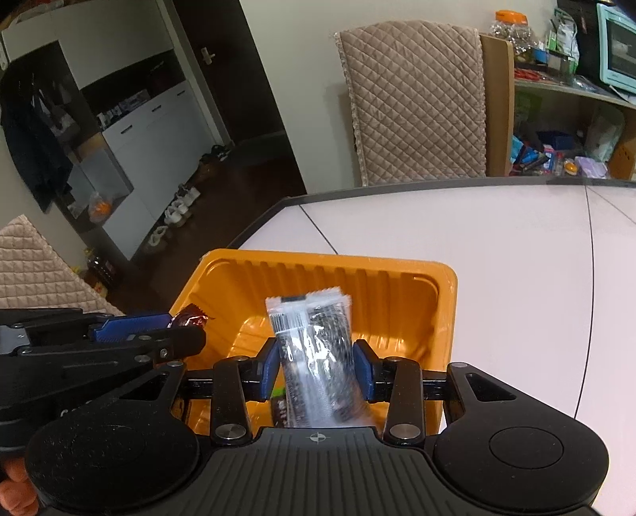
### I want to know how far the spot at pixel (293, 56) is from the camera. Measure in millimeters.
888 millimeters

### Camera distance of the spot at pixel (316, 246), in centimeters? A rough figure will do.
34 centimeters

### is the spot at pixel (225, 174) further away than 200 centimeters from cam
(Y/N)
Y

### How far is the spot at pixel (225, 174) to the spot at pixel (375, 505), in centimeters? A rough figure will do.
262 centimeters

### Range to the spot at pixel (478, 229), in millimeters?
293 millimeters

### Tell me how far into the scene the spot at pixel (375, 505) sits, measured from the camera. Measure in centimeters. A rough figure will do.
4 centimeters

